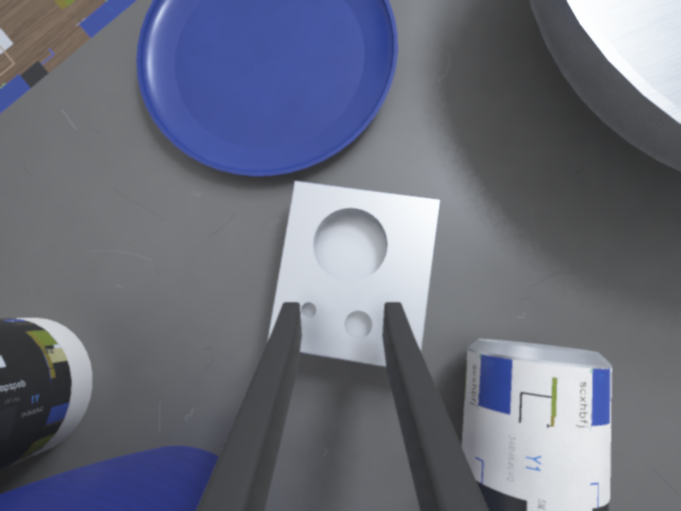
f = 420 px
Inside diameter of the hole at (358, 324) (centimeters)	1.2
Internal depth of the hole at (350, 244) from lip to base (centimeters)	1.3
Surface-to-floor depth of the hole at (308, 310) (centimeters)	0.5
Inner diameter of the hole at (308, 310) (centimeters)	0.7
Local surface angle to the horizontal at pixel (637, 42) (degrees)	0
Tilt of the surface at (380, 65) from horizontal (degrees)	23
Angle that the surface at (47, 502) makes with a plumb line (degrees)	3
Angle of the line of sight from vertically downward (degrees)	8
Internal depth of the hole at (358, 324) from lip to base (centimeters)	0.6
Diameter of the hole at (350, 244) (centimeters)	3.3
